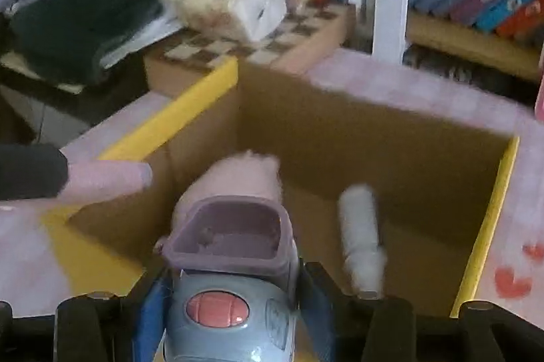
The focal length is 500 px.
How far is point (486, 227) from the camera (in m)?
0.255
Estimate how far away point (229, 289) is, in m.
0.121
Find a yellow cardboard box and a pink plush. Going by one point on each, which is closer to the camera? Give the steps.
Yellow cardboard box: at (482, 237), depth ≈ 25.0 cm
Pink plush: at (236, 176), depth ≈ 37.1 cm
Depths: 25.0 < 37.1
Closer to the camera: yellow cardboard box
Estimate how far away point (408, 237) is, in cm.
39.8
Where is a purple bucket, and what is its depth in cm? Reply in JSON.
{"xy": [231, 235], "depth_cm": 14.2}
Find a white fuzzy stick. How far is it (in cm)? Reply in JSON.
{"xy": [360, 233], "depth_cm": 36.6}
